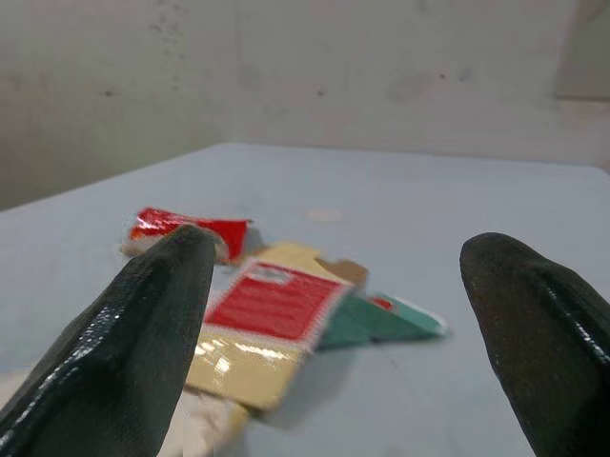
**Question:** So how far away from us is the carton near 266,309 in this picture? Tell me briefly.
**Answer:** Depth: 25.9 cm.

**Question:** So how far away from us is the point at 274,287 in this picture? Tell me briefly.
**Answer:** Depth: 28.3 cm.

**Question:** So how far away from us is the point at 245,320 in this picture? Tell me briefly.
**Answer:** Depth: 25.1 cm.

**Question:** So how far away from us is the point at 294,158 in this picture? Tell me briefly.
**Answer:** Depth: 81.3 cm.

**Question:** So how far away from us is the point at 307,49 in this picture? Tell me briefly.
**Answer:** Depth: 84.2 cm.

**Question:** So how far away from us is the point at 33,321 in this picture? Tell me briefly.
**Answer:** Depth: 27.9 cm.

